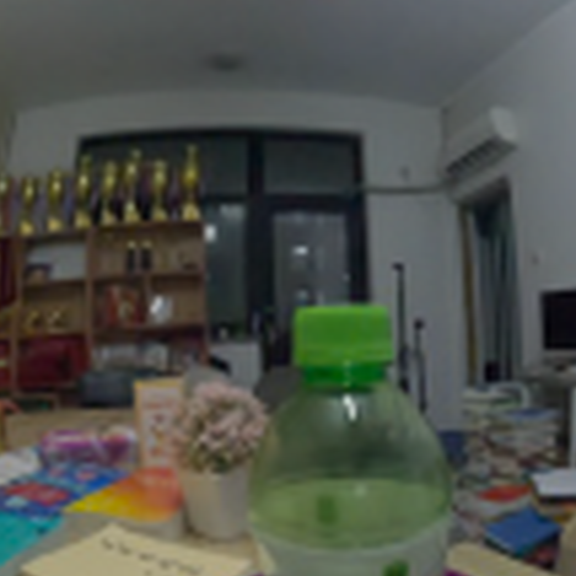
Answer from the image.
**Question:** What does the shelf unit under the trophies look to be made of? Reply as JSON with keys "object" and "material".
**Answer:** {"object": "shelf unit", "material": "wood"}

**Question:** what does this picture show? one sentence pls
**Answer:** A messy indoor room seen from behind a green-capped bottle, with a potted flower arrangement nearby and a trophy-topped shelf in the background.

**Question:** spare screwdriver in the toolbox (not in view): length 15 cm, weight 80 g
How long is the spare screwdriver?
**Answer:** The spare screwdriver is 15 cm long.

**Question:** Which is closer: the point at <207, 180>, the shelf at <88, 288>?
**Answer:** The shelf at <88, 288>.

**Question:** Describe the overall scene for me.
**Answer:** It's a cluttered room with a green-capped bottle up close, next to a small pot of pinkish flowers and some colourful papers or packets. Behind them is a wooden shelf unit with a row of gold trophies on top, in front of dark-framed windows. On the right there's an air conditioner high on the wall, stacks of books or papers and part of a dark screen.

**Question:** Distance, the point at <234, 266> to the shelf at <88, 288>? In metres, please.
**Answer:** 1.09 m.

